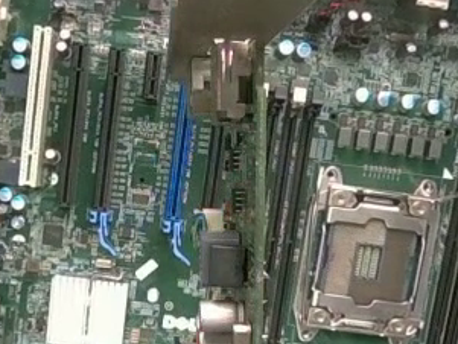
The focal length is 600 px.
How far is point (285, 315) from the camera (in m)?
0.35
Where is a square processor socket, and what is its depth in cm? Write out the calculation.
Pixel: (362, 279)
Endpoints: (357, 332), (376, 190)
Apparent size = √((376 − 357)² + (332 − 190)²) = 143 px
Physical size ≈ 8.3 cm
Depth = focal length × physical size ÷ apparent size = 600 × 8.3 ÷ 143 = 34.8 cm
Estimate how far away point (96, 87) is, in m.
0.34
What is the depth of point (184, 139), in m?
0.34
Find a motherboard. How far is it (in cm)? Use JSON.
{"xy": [407, 101], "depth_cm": 33.1}
